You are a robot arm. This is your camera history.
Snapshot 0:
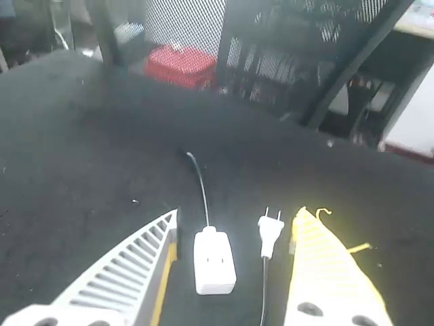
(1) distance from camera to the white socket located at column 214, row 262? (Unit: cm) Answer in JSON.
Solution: {"result_cm": 24.8}
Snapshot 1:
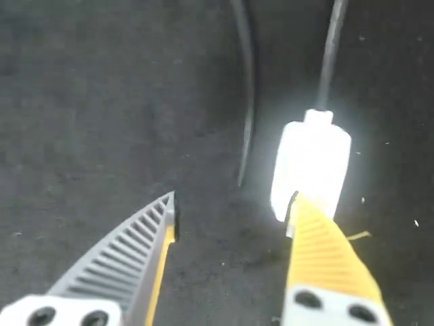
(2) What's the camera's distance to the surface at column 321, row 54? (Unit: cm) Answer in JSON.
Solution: {"result_cm": 14.1}
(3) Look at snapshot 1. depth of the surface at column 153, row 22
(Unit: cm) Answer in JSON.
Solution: {"result_cm": 13.5}
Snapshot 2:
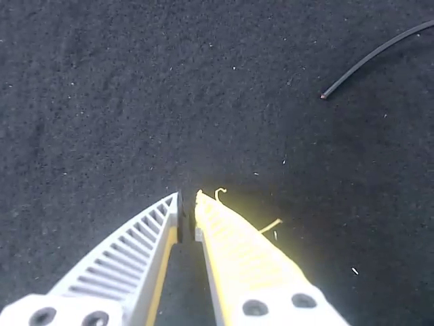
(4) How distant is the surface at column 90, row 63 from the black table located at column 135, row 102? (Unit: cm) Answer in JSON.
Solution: {"result_cm": 3.4}
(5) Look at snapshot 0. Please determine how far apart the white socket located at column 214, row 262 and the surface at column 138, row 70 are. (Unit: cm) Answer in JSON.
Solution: {"result_cm": 39.2}
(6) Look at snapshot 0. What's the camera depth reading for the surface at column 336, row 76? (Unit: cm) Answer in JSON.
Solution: {"result_cm": 50.1}
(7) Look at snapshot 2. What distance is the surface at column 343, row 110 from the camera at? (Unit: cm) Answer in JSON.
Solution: {"result_cm": 15.7}
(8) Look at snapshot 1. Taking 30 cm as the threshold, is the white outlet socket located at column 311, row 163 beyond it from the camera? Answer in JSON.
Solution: {"result": false}
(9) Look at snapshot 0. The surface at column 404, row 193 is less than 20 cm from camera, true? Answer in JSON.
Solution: {"result": false}
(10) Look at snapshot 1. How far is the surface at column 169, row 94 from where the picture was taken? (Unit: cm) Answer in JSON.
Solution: {"result_cm": 14.7}
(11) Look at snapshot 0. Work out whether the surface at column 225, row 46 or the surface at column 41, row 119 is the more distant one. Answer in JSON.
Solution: {"result": "surface at column 225, row 46"}
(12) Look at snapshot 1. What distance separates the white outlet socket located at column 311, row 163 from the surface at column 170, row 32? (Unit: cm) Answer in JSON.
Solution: {"result_cm": 8.4}
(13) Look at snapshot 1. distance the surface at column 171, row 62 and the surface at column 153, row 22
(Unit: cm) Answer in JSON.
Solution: {"result_cm": 1.8}
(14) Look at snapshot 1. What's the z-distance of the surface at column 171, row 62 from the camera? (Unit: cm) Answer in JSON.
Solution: {"result_cm": 14.1}
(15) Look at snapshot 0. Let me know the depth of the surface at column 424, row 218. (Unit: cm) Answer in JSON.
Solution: {"result_cm": 34.4}
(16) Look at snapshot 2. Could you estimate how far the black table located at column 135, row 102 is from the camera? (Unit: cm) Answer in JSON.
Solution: {"result_cm": 16.0}
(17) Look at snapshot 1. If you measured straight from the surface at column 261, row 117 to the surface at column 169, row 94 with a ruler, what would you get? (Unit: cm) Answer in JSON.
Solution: {"result_cm": 4.6}
